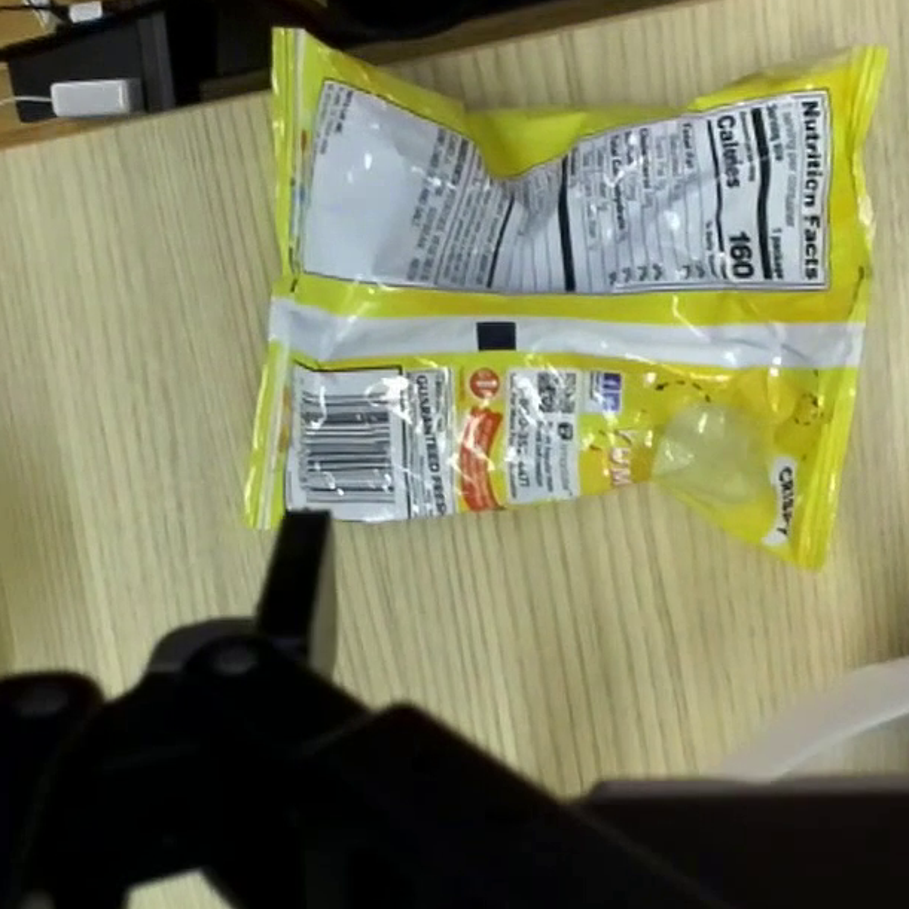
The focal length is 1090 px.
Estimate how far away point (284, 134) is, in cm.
27.8
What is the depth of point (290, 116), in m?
0.28
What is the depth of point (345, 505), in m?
0.29
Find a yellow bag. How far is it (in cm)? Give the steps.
Location: (570, 332)
Edges: (281, 271), (866, 309)
Span in the image = √((866 - 281)² + (309 - 271)²) = 586 px
Real span ≈ 14.7 cm
Distance = focal length × real span / span in the image = 1090 × 14.7 / 586 = 27.3 cm
